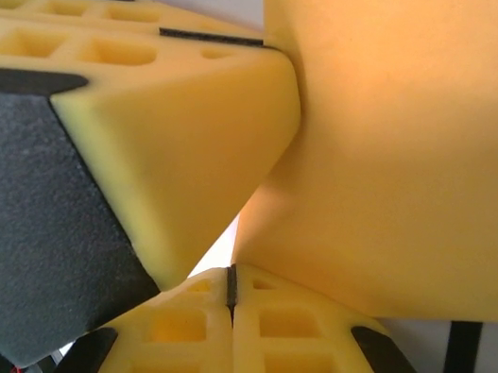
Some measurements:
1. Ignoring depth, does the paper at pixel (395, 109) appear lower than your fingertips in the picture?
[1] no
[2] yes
[1] no
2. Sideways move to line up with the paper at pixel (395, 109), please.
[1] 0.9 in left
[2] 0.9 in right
[2] 0.9 in right
